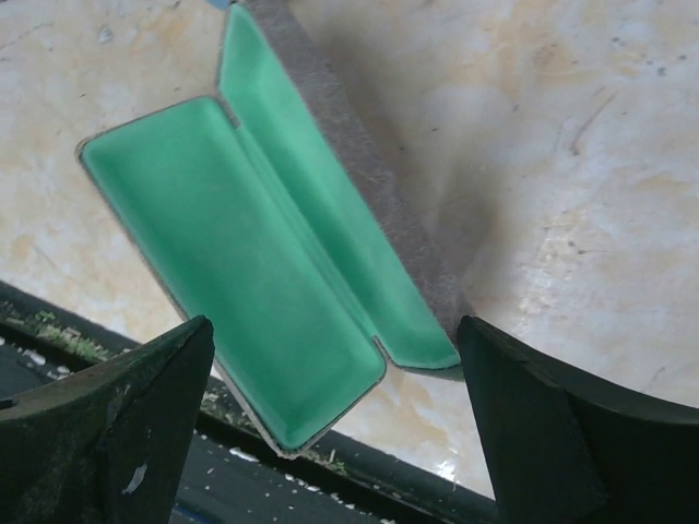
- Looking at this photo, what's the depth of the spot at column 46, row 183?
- Roughly 0.248 m
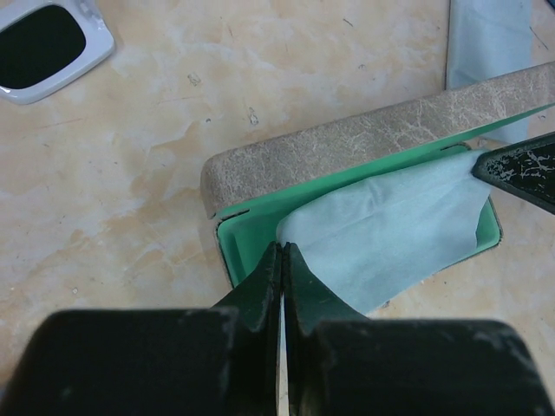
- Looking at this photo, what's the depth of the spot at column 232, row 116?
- Roughly 0.189 m
